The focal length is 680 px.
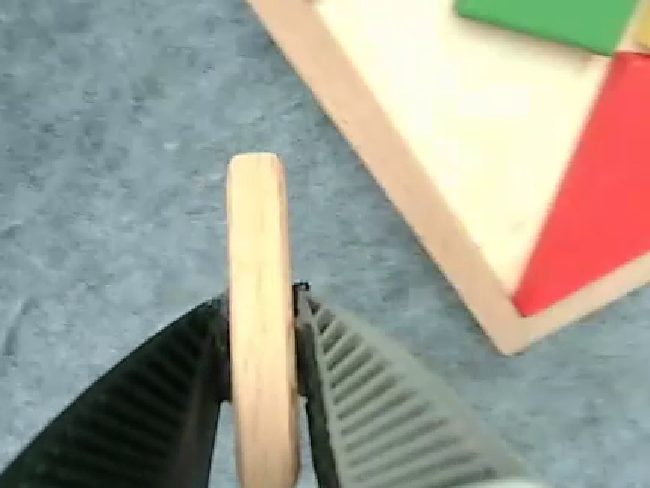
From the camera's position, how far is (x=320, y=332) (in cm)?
11.9

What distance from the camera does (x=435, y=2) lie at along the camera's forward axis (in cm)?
14.4

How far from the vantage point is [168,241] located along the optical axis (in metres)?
0.173

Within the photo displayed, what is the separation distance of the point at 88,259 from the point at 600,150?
0.415 feet

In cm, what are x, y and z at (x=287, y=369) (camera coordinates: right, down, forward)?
(-0.6, 2.0, 11.1)

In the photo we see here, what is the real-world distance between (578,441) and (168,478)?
16.8 cm

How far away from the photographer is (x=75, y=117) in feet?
0.504

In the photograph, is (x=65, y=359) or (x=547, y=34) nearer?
(x=547, y=34)

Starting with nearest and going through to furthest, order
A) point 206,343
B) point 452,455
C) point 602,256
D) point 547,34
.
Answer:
point 452,455 < point 206,343 < point 547,34 < point 602,256

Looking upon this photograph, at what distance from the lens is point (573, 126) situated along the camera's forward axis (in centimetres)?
16.1

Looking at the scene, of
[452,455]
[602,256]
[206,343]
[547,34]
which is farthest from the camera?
[602,256]

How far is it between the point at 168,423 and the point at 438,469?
0.038 metres

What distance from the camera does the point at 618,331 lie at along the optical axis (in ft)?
0.650

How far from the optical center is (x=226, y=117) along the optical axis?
15.7 centimetres

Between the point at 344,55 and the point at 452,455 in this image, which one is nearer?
the point at 452,455

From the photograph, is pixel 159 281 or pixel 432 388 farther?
pixel 159 281

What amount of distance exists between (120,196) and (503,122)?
0.306 ft

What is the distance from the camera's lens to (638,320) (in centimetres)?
19.7

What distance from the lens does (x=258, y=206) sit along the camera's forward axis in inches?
4.61

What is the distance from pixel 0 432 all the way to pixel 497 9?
17.9 centimetres

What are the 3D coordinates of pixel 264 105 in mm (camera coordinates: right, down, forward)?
(-14, -32, 156)

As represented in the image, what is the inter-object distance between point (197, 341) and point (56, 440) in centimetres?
3.1

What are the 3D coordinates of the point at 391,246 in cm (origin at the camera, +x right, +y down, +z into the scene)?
(1.7, 0.1, 17.8)
